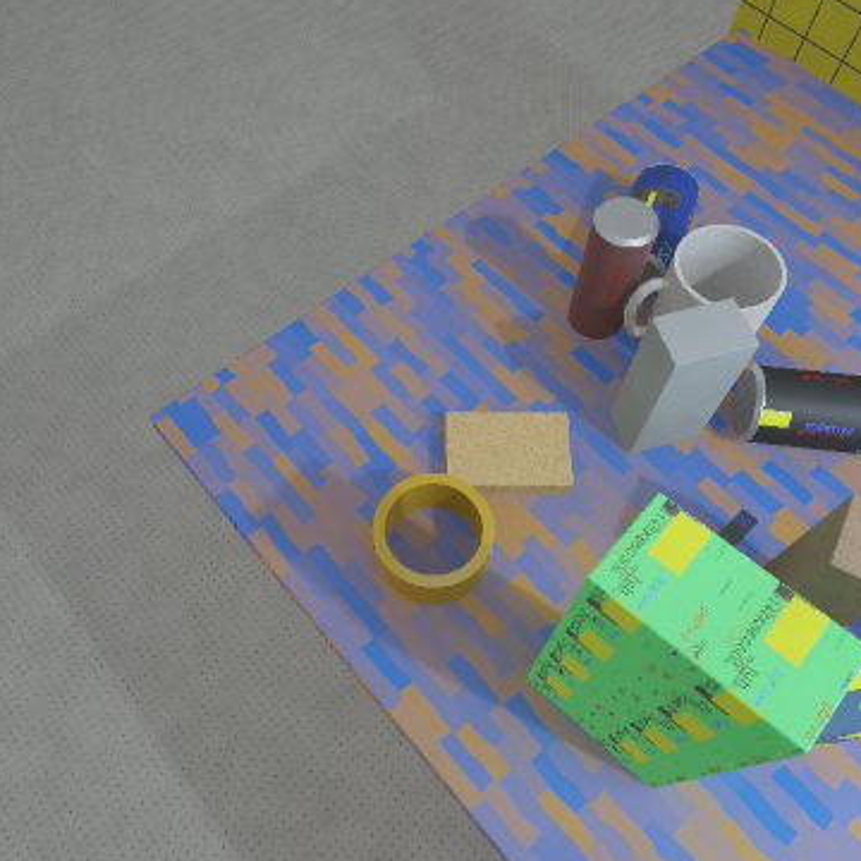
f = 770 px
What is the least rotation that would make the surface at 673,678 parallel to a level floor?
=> 90°
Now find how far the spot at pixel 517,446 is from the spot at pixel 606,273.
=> 6.3 inches
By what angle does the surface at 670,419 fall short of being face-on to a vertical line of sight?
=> 90°
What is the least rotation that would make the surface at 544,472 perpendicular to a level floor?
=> 88°
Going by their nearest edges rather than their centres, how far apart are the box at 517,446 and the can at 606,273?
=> 3.6 inches
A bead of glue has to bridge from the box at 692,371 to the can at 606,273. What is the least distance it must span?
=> 2.9 inches
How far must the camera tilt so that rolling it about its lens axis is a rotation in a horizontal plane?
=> 29°
